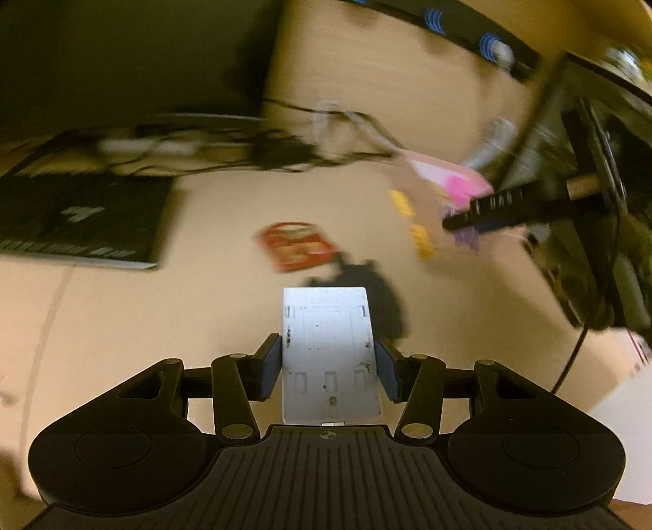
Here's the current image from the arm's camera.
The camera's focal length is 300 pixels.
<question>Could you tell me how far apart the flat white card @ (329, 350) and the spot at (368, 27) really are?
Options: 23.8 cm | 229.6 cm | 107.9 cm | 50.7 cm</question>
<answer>50.7 cm</answer>
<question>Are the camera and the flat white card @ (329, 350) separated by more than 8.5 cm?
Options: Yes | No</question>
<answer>Yes</answer>
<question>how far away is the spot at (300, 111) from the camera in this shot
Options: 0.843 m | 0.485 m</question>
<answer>0.485 m</answer>
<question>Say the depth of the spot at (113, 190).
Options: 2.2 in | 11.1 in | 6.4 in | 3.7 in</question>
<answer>11.1 in</answer>
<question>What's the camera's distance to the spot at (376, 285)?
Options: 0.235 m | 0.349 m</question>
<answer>0.349 m</answer>
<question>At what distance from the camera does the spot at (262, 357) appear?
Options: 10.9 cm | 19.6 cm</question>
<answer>10.9 cm</answer>
